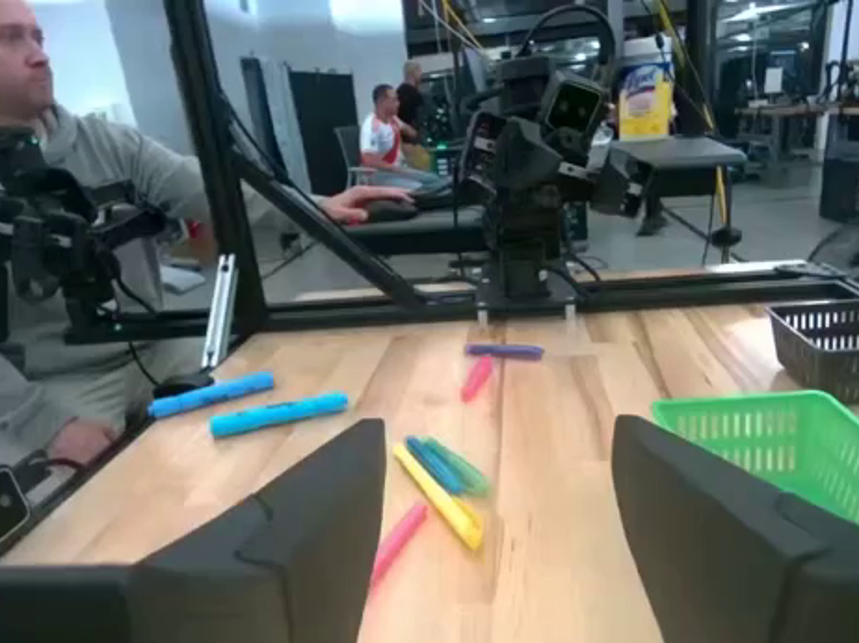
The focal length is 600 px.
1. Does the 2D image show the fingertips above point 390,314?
No.
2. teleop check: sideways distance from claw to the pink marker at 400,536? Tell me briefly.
Roughly 4.0 cm left for the pink marker at 400,536.
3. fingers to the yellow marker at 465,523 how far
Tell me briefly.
About 28.0 cm straight-line.
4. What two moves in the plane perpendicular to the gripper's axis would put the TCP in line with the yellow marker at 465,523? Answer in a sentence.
In gripper coordinates, pointing the fingers straight at the yellow marker at 465,523 calls for a shift of 0.1 cm right and 18.2 cm down.
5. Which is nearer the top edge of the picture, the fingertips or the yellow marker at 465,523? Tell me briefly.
The fingertips are nearer the top of the picture than the yellow marker at 465,523.
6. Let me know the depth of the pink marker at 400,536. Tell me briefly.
Roughly 37.6 cm from the viewpoint.
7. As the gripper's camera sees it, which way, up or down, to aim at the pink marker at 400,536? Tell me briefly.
Down from the camera's view.
